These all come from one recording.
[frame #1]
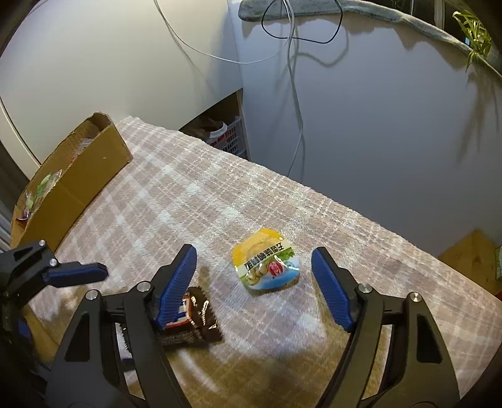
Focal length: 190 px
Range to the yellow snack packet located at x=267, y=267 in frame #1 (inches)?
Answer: around 4.5 inches
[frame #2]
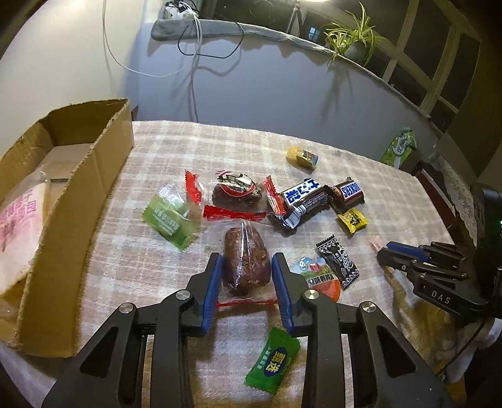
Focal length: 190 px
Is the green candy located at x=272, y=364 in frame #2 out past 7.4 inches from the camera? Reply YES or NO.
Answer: NO
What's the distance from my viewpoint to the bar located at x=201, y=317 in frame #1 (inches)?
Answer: around 3.9 inches
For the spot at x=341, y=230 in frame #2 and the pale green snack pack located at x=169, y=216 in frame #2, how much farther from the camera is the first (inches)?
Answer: around 1.9 inches
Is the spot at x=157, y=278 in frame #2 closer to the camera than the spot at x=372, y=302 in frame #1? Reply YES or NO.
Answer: NO
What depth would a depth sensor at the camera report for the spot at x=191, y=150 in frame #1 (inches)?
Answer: around 8.4 inches
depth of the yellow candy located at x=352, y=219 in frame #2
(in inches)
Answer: around 7.8 inches
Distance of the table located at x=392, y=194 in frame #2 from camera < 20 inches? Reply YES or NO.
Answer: YES
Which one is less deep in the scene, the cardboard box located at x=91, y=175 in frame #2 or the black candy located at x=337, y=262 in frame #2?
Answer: the cardboard box
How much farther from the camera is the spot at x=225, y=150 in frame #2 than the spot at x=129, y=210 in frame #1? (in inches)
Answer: 2.4 inches
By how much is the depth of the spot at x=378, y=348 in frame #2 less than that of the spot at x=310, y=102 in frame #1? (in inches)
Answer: 17.8 inches
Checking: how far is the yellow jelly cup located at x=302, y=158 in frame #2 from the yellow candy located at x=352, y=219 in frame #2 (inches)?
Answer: around 3.9 inches
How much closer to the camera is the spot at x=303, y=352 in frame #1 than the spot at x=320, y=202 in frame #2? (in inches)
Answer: 4.0 inches
